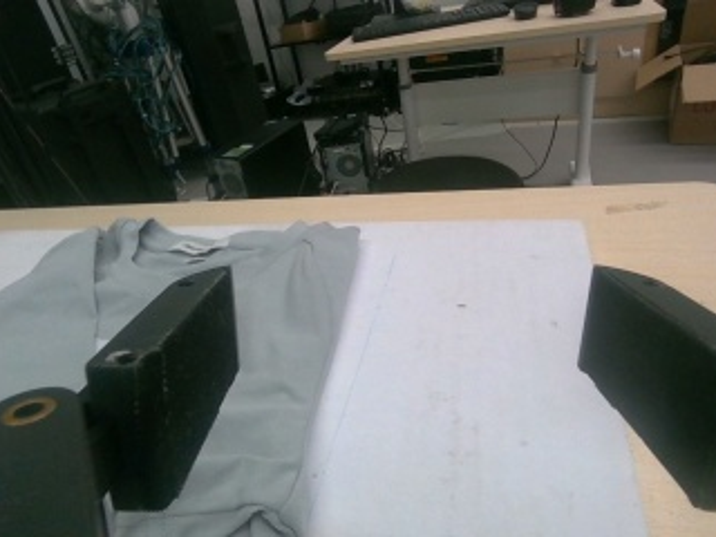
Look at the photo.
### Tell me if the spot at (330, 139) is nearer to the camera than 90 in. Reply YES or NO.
YES.

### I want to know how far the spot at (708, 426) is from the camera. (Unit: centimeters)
6.8 cm.

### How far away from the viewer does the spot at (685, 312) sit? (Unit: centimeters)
7.7 cm.

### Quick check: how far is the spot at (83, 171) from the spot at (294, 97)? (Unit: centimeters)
148.8 cm.

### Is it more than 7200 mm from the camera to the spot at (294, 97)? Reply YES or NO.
NO.

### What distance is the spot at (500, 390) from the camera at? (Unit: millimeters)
229 mm.

